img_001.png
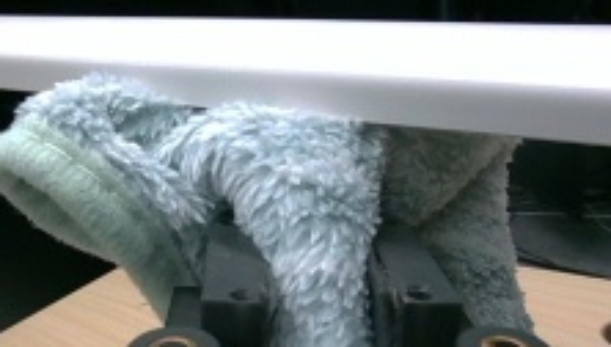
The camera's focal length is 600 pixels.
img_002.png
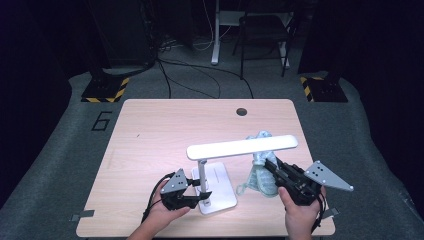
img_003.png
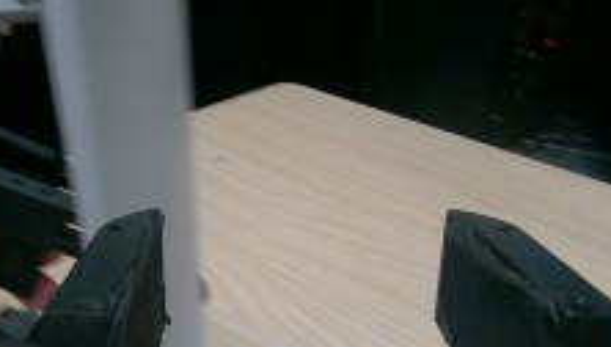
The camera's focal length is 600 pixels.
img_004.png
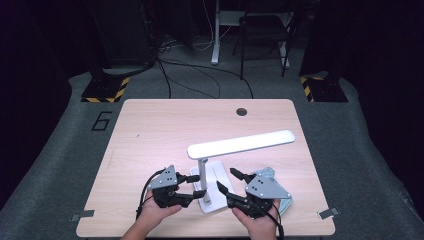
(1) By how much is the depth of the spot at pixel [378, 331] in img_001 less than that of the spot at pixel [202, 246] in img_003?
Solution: 35.9 cm.
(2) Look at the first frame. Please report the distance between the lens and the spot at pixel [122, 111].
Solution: Approximately 9.0 cm.
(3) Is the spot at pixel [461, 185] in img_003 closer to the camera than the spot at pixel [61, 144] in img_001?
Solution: Nope.
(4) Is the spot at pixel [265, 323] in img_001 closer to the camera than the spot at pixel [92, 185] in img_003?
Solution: Yep.
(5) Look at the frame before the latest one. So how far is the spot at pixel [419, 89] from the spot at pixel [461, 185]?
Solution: Approximately 135.4 cm.
